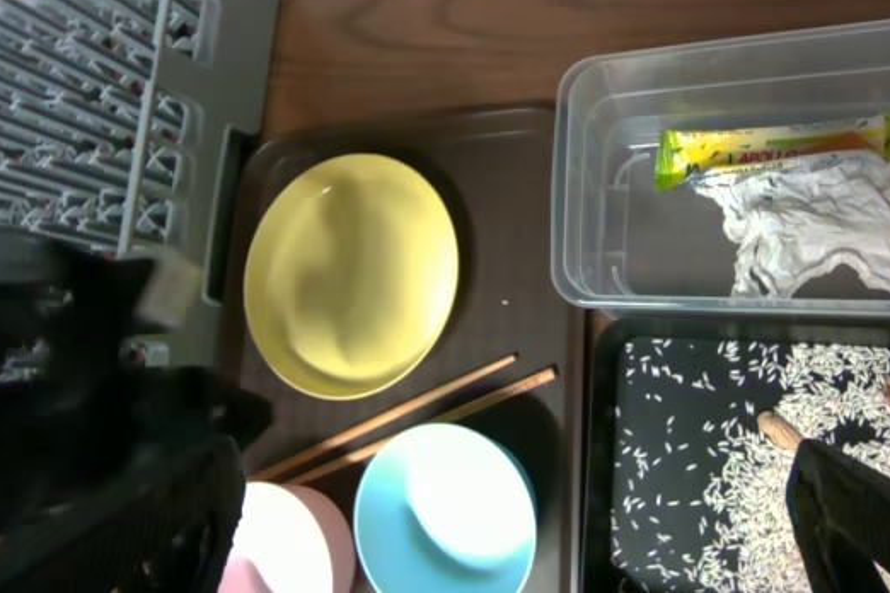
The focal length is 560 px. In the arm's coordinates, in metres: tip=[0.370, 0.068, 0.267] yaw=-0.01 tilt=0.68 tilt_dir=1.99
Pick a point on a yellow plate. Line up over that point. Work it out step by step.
Yellow plate: at (352, 268)
Spot straight below the gripper: (647, 415)
Error right in the image ≈ -0.220 m
Error up in the image ≈ 0.107 m
Image right, in the arm's axes = (cos(yaw), sin(yaw)) = (cos(-0.01), sin(-0.01)) = (1.000, -0.010)
Image up, in the arm's axes = (-sin(yaw), cos(yaw)) = (0.010, 1.000)
Move = error right × image right + error up × image up = -0.220 × (1.000, -0.010) + 0.107 × (0.010, 1.000) = (-0.219, 0.109) m
Target = tip + move = (0.370, 0.068) + (-0.219, 0.109) = (0.151, 0.177) m
Distance to move = √((-0.219)² + 0.109²) = 0.245 m
Already lined up (within 0.02 m)? 0.245 ≥ 0.02, so no
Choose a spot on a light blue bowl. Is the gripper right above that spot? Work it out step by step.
Light blue bowl: at (408, 566)
Spot straight below the gripper: (647, 415)
Error right in the image ≈ -0.153 m
Error up in the image ≈ -0.099 m
Image right, in the arm's axes = (cos(yaw), sin(yaw)) = (cos(-0.01), sin(-0.01)) = (1.000, -0.010)
Image up, in the arm's axes = (-sin(yaw), cos(yaw)) = (0.010, 1.000)
Move = error right × image right + error up × image up = -0.153 × (1.000, -0.010) + (-0.099) × (0.010, 1.000) = (-0.154, -0.097) m
Target = tip + move = (0.370, 0.068) + (-0.154, -0.097) = (0.216, -0.029) m
Distance to move = √((-0.154)² + (-0.097)²) = 0.182 m
Lined up (within 0.02 m)? 0.182 ≥ 0.02, so no
